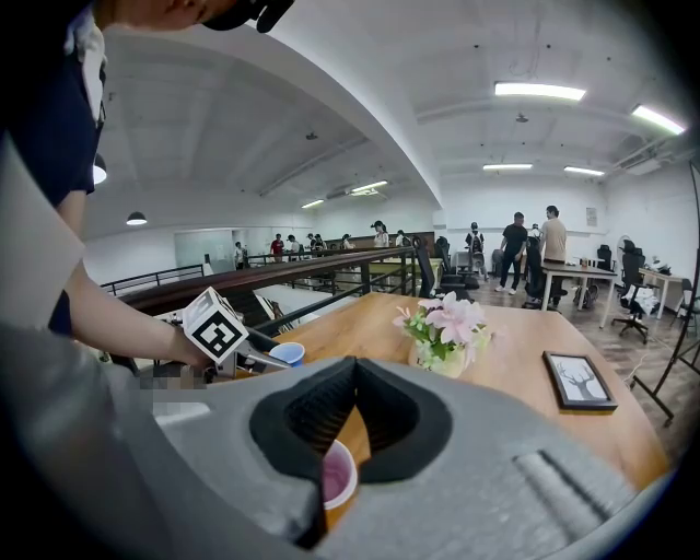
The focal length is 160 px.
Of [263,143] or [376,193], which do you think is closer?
[263,143]

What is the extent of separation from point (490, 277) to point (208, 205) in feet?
29.121

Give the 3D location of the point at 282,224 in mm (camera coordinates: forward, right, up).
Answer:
(5377, -2496, 1793)

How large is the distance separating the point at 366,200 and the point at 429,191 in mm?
2873

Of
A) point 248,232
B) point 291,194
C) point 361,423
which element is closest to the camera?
point 361,423

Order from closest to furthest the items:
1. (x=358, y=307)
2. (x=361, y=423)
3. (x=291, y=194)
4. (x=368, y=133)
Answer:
1. (x=361, y=423)
2. (x=358, y=307)
3. (x=368, y=133)
4. (x=291, y=194)

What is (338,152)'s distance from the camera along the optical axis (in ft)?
10.963

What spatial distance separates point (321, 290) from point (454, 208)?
186.57 inches

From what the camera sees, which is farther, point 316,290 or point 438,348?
point 316,290

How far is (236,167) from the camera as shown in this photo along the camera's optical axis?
3.362m

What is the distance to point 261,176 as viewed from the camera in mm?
4102

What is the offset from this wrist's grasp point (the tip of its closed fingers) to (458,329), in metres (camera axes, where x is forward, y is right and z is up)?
(0.138, 0.183, -0.038)

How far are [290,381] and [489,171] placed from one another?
20.927 ft

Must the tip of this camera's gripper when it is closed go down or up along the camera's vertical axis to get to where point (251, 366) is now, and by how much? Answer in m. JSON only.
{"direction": "down", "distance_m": 0.092}

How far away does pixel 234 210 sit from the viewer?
453.6 cm

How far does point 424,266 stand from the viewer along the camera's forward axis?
5.688 ft

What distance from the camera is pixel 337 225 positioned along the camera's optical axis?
572.7 centimetres

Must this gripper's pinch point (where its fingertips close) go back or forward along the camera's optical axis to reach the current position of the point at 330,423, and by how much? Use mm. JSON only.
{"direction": "back", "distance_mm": 33}

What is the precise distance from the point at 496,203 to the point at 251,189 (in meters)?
7.911

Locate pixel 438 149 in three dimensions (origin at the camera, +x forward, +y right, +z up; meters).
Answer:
(3.281, 2.099, 3.178)

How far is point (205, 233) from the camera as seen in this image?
13.076 feet

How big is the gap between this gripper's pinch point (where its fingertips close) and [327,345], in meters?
0.406

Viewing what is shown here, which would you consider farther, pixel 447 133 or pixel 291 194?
pixel 291 194

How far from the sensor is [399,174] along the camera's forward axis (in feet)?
15.081

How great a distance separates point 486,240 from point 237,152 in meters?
7.112

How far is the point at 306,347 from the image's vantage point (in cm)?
46.4

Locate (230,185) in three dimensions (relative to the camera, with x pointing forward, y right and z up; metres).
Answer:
(4.155, -3.951, 2.893)
